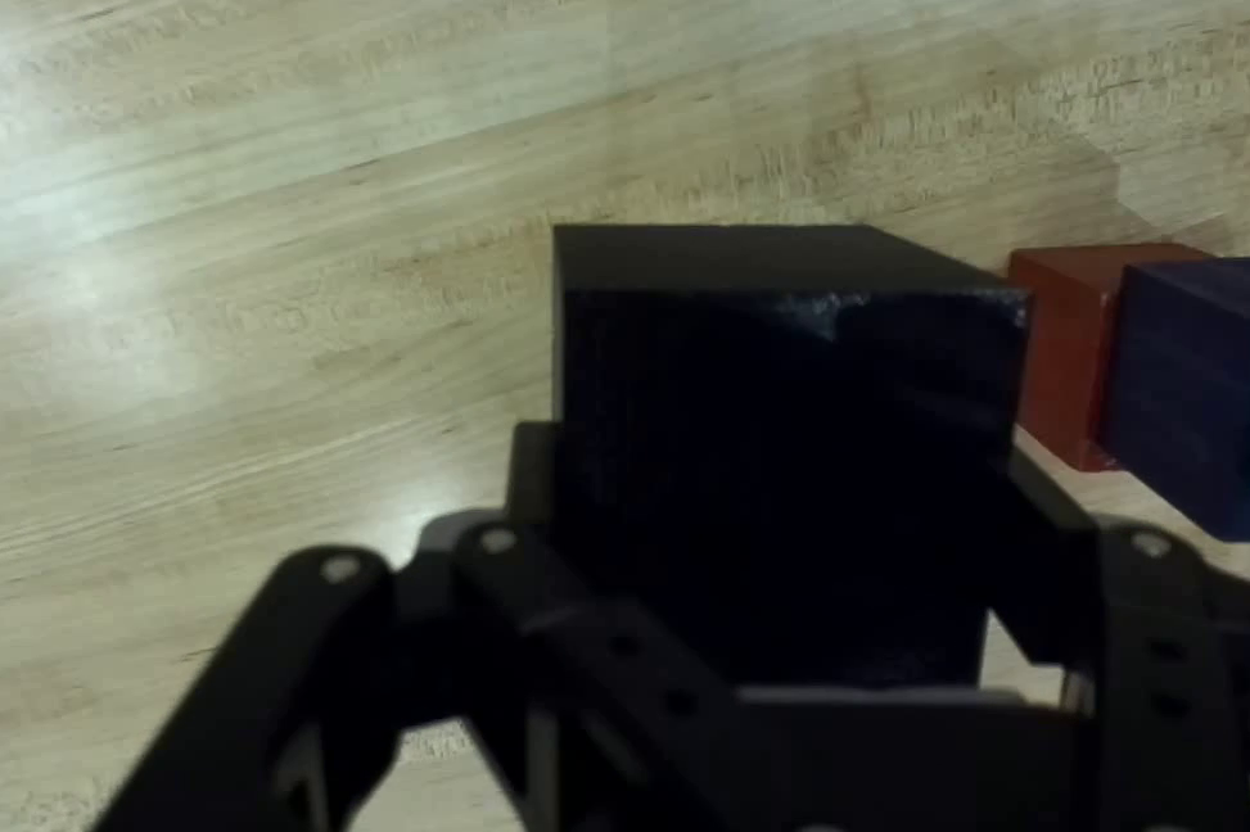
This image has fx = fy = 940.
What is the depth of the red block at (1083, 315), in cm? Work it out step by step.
True size ≈ 6.1 cm
Edges: (1030, 434), (1116, 244)
Apparent size = √((1116 - 1030)² + (434 - 244)²) = 209 px
Distance from the camera = focal length · true size / apparent size = 940 · 6.1 / 209 = 27.4 cm
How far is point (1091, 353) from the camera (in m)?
0.24
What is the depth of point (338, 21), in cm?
25.7
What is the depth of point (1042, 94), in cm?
26.7
